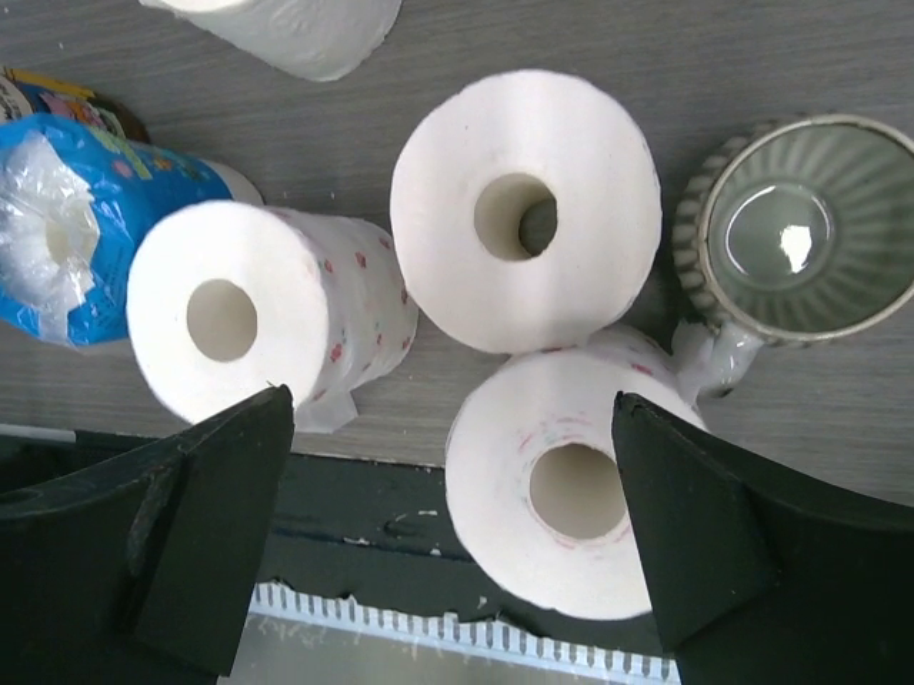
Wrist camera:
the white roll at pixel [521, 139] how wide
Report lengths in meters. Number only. 0.106
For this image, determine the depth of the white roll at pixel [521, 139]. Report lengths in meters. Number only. 0.216
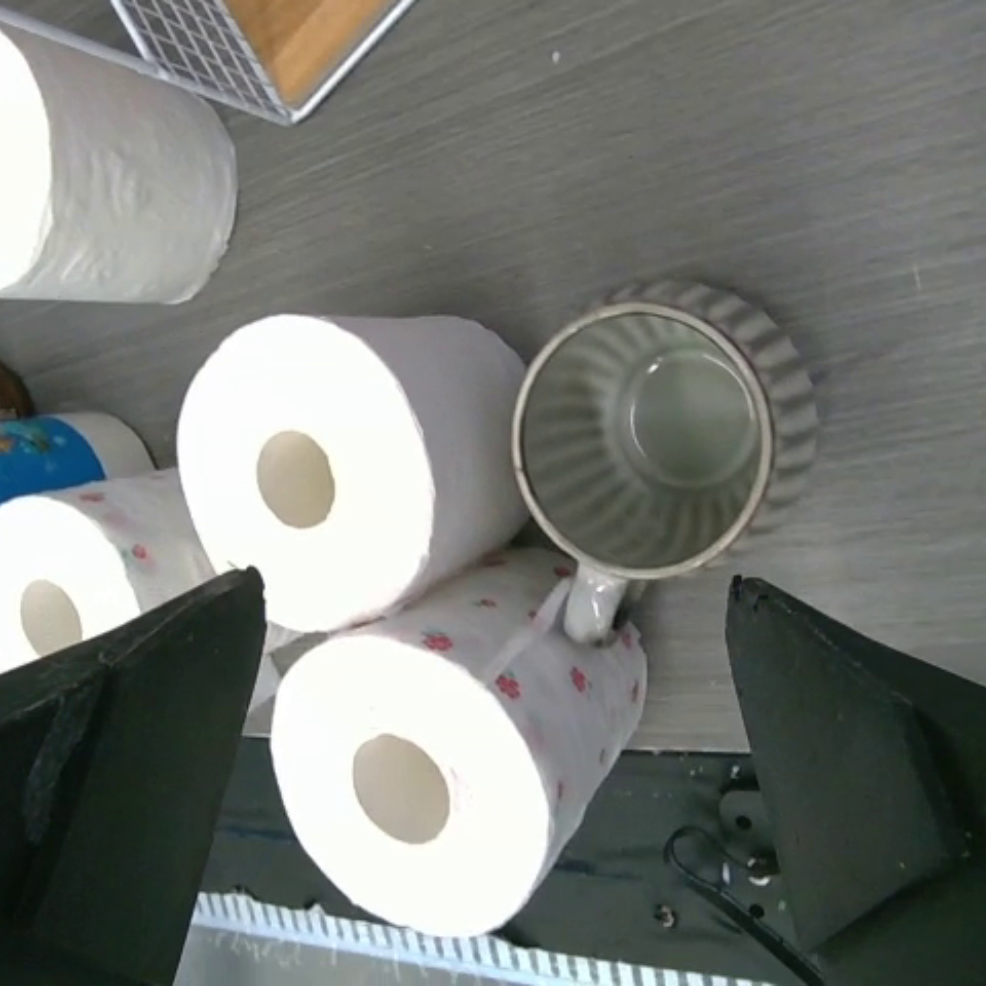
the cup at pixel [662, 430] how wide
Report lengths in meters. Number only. 0.099
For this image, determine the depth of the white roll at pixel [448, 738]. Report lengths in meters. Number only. 0.254
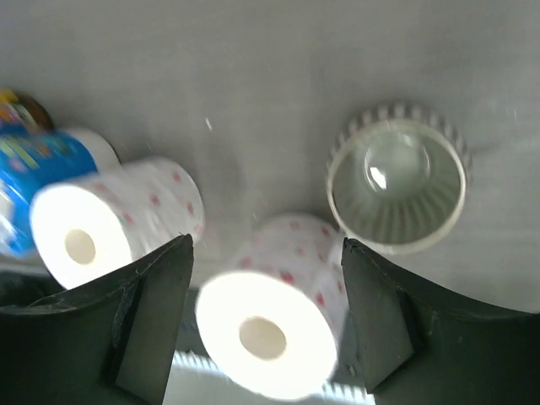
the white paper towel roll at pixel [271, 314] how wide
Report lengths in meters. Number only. 0.120
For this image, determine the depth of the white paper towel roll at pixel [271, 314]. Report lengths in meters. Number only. 0.229
